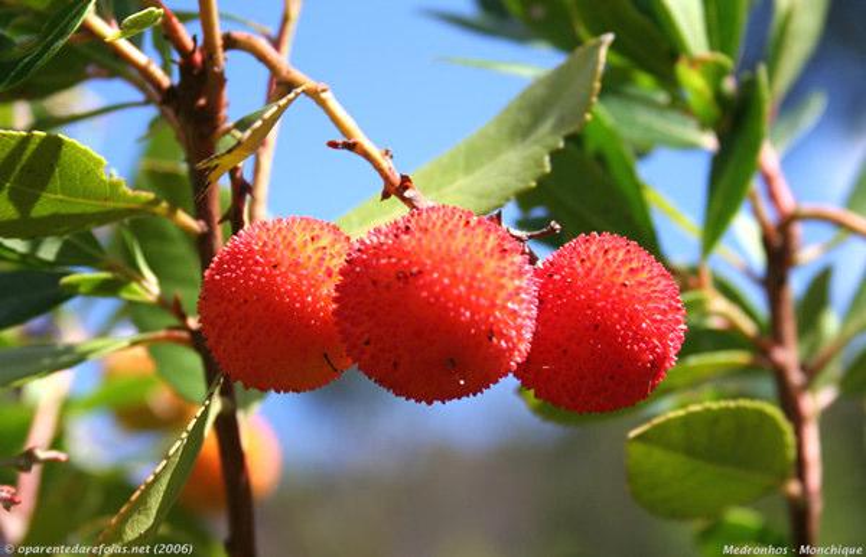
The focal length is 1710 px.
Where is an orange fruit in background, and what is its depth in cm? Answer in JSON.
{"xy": [257, 466], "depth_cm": 29.9}
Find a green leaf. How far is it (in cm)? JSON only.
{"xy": [169, 261], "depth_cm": 22.4}
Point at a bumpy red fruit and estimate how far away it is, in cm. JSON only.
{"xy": [436, 305], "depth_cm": 15.5}
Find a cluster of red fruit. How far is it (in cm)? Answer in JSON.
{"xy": [442, 309], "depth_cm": 15.5}
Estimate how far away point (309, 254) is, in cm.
16.3
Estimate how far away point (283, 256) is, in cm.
16.1
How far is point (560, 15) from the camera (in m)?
0.235
